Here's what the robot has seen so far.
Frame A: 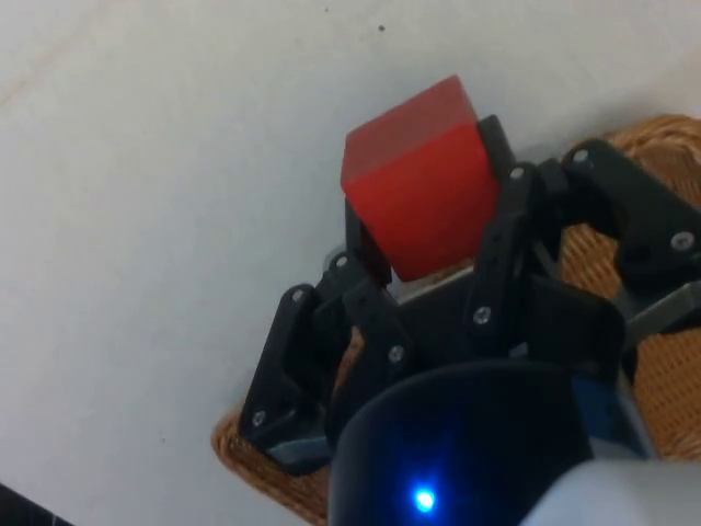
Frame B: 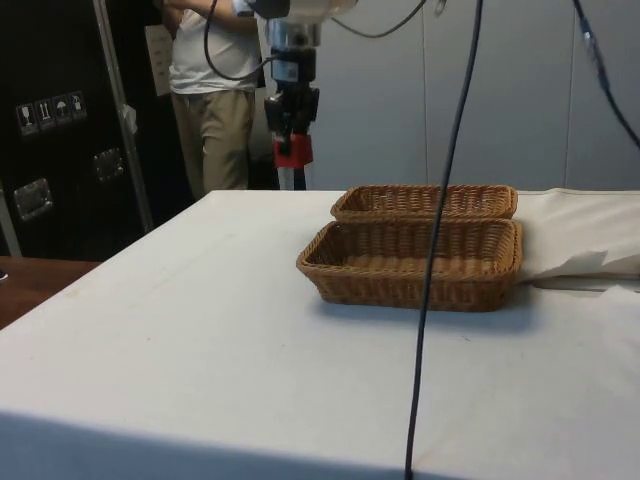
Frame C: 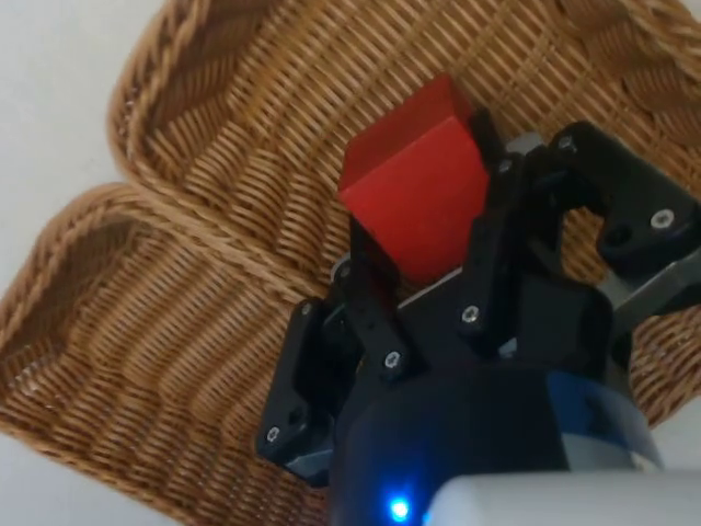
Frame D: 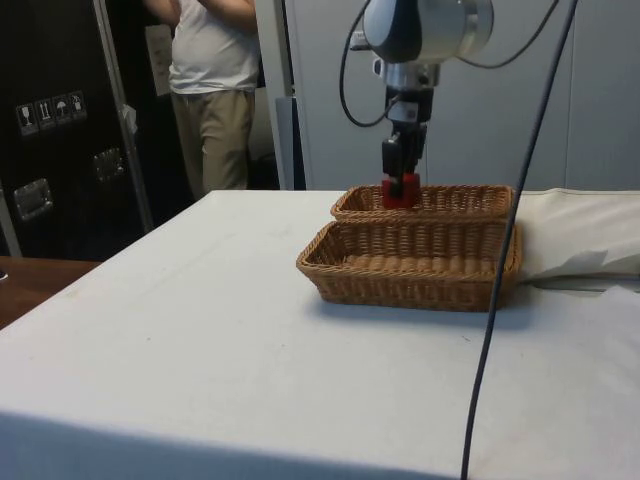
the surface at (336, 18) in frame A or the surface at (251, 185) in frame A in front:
the surface at (336, 18) in frame A
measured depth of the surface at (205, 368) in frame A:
53.5 cm
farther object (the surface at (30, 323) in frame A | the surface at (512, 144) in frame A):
the surface at (30, 323) in frame A
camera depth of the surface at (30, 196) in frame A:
45.2 cm
